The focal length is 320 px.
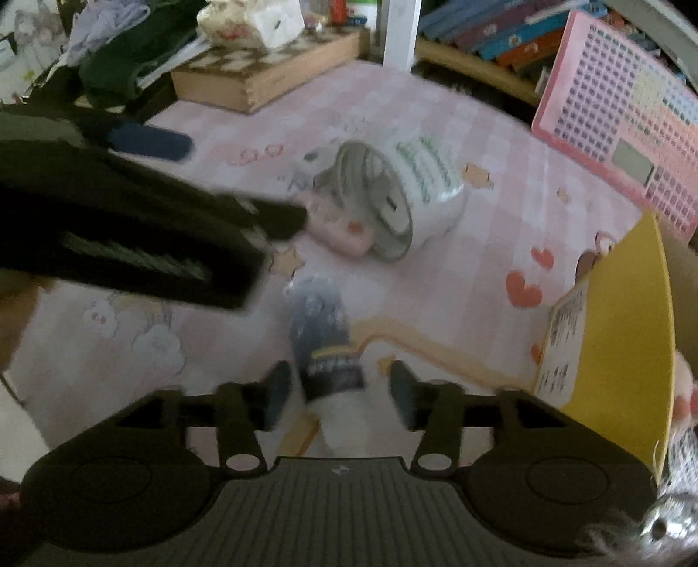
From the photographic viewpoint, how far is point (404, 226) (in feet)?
0.70

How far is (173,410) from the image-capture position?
71mm

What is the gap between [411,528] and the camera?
0.126 ft

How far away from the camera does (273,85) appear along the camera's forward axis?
318 millimetres

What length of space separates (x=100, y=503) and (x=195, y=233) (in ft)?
0.20

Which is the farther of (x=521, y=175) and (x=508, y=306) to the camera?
(x=521, y=175)

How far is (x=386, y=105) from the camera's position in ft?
1.11

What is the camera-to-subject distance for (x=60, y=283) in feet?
0.69

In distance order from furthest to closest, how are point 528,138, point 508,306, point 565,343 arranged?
point 528,138, point 508,306, point 565,343

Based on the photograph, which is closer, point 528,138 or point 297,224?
point 297,224

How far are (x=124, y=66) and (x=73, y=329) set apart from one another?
15.44 inches

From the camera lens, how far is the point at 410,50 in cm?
37.2

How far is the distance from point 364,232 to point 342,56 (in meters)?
0.35

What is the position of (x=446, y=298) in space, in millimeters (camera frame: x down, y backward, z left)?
(6, -215, -75)

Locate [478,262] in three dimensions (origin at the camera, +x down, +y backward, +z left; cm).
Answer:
(-2.1, -23.1, -10.7)

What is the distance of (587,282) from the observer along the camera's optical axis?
16.8cm

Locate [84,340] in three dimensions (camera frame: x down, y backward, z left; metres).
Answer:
(0.037, -0.186, 0.188)

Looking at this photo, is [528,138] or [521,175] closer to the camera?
[521,175]

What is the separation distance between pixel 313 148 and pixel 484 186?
168 mm

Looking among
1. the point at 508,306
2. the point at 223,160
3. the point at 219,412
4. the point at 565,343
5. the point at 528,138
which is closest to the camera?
the point at 219,412

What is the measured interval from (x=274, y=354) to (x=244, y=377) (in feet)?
0.08

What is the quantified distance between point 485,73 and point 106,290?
52.6cm

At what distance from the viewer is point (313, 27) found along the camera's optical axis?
377mm
